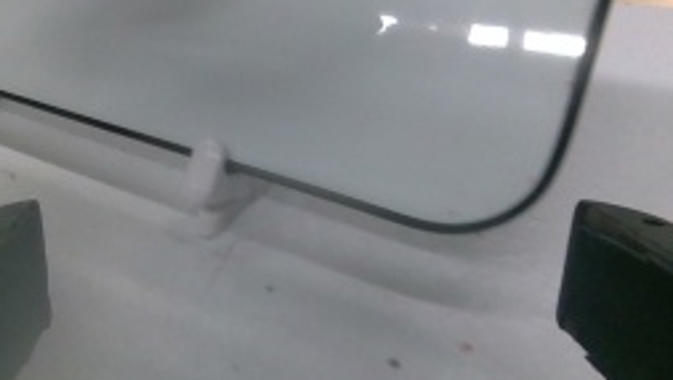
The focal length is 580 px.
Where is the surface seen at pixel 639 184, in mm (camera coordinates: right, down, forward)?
(112, -2, 234)

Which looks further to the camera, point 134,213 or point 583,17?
point 134,213

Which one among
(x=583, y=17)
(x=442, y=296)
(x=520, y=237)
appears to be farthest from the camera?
(x=520, y=237)

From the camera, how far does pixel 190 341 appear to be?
173 mm

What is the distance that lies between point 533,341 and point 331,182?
75 mm

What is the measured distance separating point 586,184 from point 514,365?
0.09m

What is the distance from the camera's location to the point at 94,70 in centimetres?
22.0

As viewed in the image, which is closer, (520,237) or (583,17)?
(583,17)

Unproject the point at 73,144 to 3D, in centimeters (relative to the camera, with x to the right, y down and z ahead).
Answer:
(-12.2, -2.1, 25.3)

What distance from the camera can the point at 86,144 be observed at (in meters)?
0.25

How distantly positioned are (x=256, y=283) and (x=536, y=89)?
103mm

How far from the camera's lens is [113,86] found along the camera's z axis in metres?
0.22

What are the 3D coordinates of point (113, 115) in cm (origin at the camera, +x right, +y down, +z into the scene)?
(-8.7, -2.9, 21.6)

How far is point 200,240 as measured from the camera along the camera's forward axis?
0.21 metres

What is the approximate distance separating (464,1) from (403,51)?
2.2 centimetres

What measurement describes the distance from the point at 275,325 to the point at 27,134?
0.17 m

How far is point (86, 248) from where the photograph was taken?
0.20 m

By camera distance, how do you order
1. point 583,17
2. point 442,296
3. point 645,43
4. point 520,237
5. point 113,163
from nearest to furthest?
1. point 583,17
2. point 442,296
3. point 520,237
4. point 113,163
5. point 645,43

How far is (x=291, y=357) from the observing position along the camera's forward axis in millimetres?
170

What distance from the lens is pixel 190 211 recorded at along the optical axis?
219 millimetres

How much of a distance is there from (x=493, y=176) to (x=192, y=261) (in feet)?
0.34

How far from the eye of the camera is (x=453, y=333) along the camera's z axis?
17.9cm

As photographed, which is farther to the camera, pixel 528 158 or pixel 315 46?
pixel 315 46
